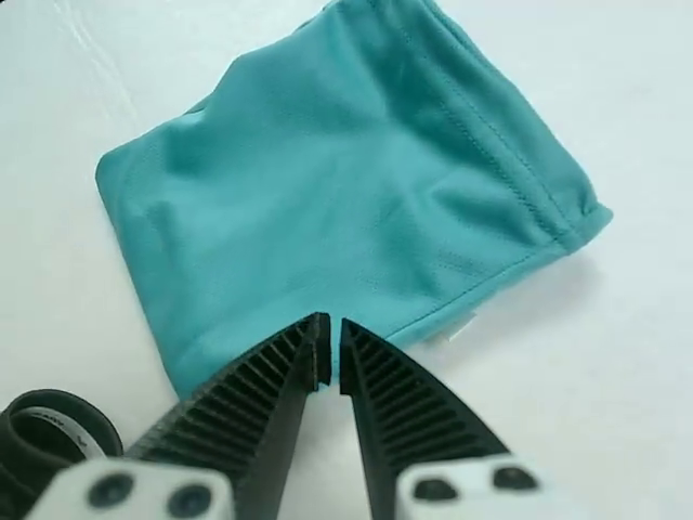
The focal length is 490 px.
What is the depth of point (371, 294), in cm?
16.7
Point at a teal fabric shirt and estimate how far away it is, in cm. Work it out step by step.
Location: (364, 176)
Opposite edges: (144, 309), (516, 89)
Size in the image = √((516 − 144)² + (309 − 89)²) = 432 px
Physical size ≈ 15.8 cm
Depth = focal length × physical size ÷ size in the image = 490 × 15.8 ÷ 432 = 17.9 cm
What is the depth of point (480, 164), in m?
0.17
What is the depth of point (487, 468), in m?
0.08
